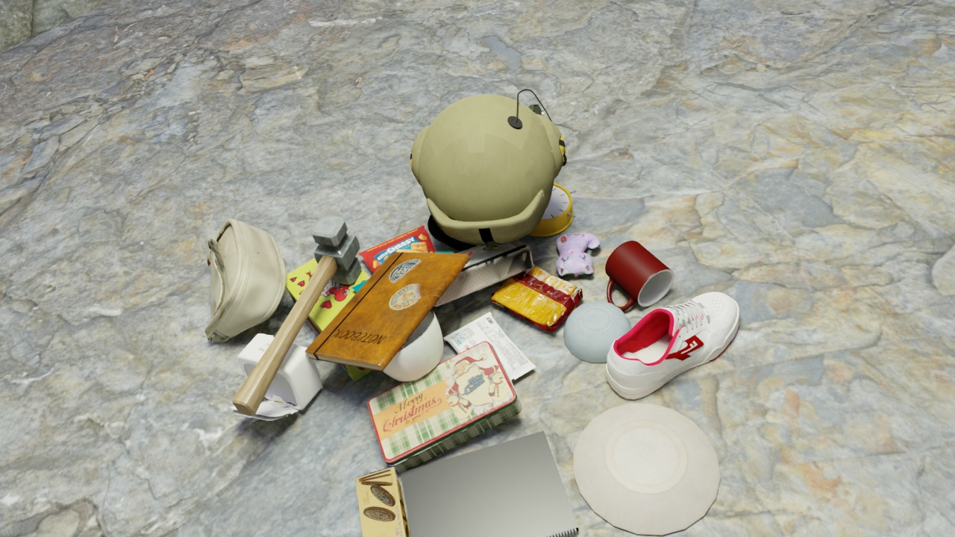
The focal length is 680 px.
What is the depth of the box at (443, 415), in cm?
97.6
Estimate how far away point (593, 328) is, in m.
1.029
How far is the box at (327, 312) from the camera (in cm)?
112.7
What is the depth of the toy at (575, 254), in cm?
116.7
